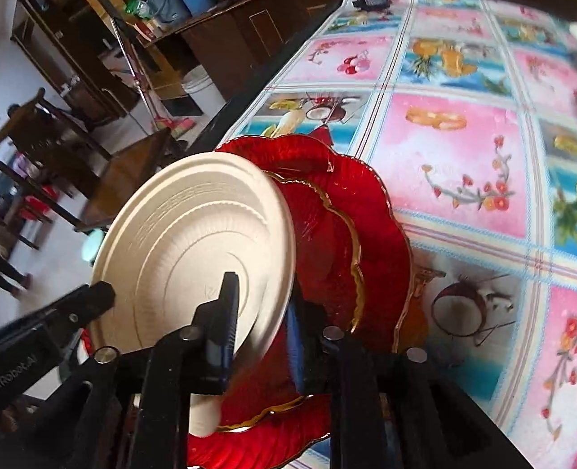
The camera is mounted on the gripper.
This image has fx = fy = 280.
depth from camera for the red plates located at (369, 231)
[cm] 12.8 centimetres
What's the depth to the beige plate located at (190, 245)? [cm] 16.9 centimetres
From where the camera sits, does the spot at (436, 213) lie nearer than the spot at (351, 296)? no
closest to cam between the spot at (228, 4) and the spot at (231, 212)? the spot at (231, 212)
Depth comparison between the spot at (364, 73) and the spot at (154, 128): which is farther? the spot at (154, 128)
